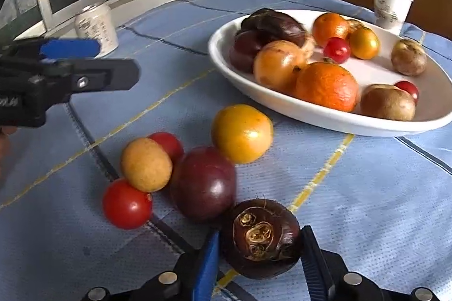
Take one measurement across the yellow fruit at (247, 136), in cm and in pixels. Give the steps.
Actual span ≈ 3.8 cm
Edge pixels: (218, 111), (264, 152)
Span in pixels = √((264 − 218)² + (152 − 111)²) = 62 px
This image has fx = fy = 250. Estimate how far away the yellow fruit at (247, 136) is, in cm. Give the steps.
Distance = focal length × actual span / span in pixels = 250 × 3.8 / 62 = 15.3 cm
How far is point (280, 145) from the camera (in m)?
0.172
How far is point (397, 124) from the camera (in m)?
0.133
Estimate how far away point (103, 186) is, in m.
0.148
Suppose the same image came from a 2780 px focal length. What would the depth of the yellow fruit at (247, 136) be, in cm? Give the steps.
Distance = focal length × actual span / span in pixels = 2780 × 3.8 / 62 = 170.4 cm
